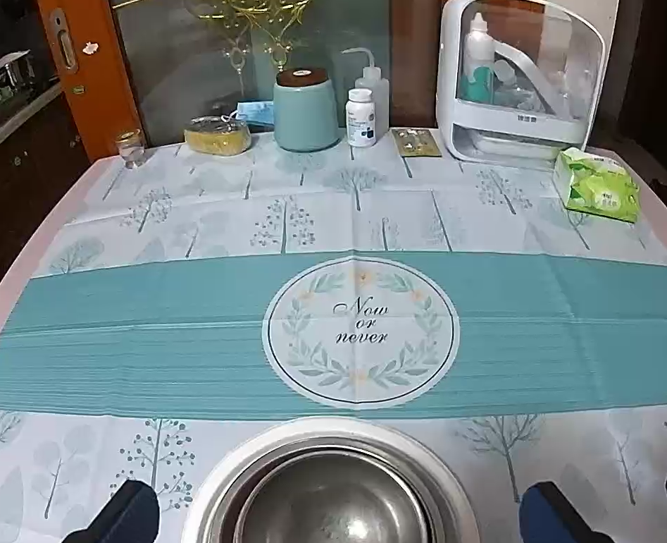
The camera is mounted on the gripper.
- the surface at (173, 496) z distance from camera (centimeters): 31.3
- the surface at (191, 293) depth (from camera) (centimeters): 49.5
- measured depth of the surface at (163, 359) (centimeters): 42.4
